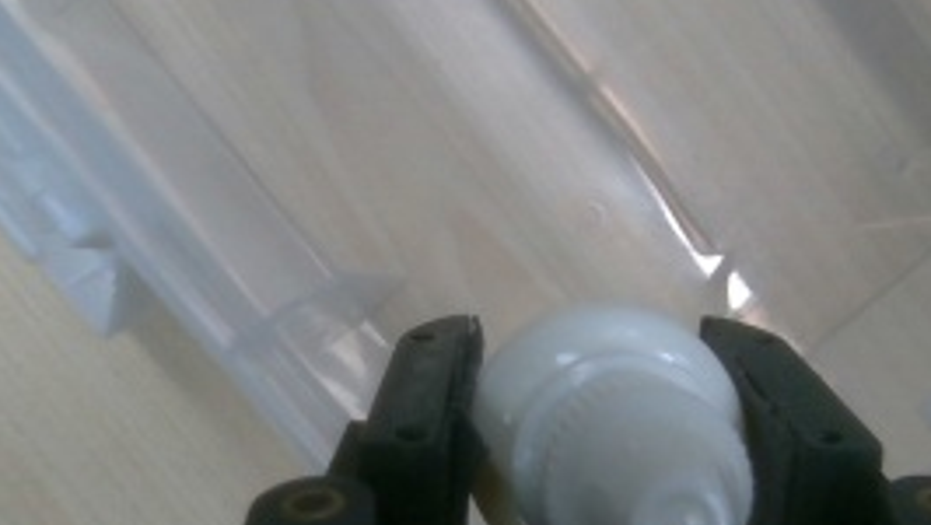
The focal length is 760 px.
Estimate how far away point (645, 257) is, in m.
0.224
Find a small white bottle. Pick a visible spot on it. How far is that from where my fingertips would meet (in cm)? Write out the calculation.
Where the fingertips would meet: at (573, 369), depth: about 11.2 cm
Small white bottle: at (614, 491), depth: about 7.1 cm
Ahead = object depth - fingertip depth = 7.1 - 11.2 = -4.1 cm
Right of the fingertips: about 0.1 cm
Down from the fingertips: about 0.9 cm
Total distance = sqrt(ahead^2 + right^2 + down^2) = sqrt((-4.1)^2 + 0.1^2 + 0.9^2) = 4.2 cm
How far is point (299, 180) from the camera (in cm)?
22.1
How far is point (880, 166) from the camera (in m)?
0.223
